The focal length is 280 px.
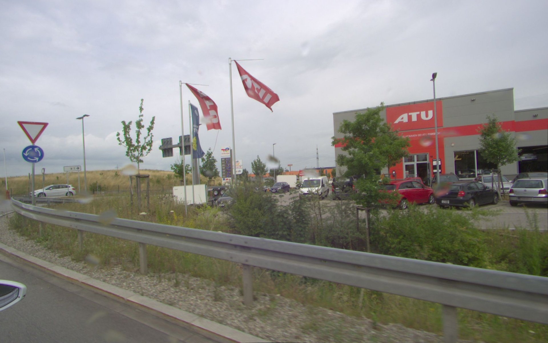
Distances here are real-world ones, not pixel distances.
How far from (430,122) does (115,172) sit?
6102 centimetres

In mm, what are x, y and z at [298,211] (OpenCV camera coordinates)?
(623, 837, 7110)

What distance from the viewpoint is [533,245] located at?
7998mm

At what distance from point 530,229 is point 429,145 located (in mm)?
22917

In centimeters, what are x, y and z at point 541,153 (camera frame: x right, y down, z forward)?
(3334, -274, 3504)

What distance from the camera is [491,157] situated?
17.6m

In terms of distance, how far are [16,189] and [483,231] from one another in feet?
180

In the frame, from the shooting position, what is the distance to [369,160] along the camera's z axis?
913cm

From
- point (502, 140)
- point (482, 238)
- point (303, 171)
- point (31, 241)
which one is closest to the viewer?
point (31, 241)

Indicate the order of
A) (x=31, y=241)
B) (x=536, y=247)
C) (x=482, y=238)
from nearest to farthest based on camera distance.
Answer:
(x=31, y=241), (x=536, y=247), (x=482, y=238)

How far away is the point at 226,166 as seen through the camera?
38674 millimetres

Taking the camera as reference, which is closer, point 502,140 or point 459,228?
point 459,228

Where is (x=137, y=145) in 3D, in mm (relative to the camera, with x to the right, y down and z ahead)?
(-5863, -1269, 11997)

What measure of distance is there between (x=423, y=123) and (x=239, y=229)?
2706cm

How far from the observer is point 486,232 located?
32.5ft

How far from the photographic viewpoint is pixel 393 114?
31524mm

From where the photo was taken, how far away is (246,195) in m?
11.4

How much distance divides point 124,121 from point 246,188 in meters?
5.85

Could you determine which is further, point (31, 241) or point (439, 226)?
point (439, 226)

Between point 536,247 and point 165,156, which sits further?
point 165,156

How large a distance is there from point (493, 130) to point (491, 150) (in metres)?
1.54

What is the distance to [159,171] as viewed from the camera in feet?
243

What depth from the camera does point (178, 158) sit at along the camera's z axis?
28.5 meters
